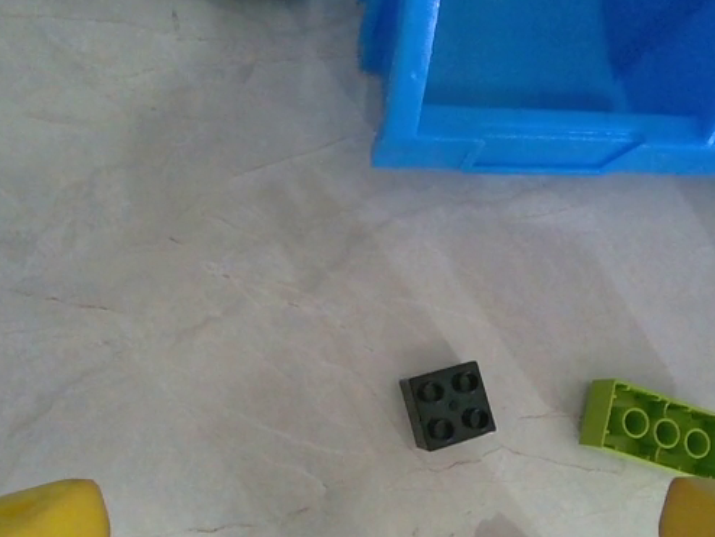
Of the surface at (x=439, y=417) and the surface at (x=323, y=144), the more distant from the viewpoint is the surface at (x=323, y=144).
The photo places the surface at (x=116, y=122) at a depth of 26.1 centimeters.
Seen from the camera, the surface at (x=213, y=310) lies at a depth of 24.9 centimeters.
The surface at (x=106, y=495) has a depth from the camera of 22.5 centimeters.
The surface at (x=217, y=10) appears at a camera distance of 28.1 centimeters.
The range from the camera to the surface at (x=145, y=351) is 24.0 centimeters.
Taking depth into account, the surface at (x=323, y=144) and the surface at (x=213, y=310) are 9.4 centimeters apart.
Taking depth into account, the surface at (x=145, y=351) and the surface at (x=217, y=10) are 16.5 centimeters apart.
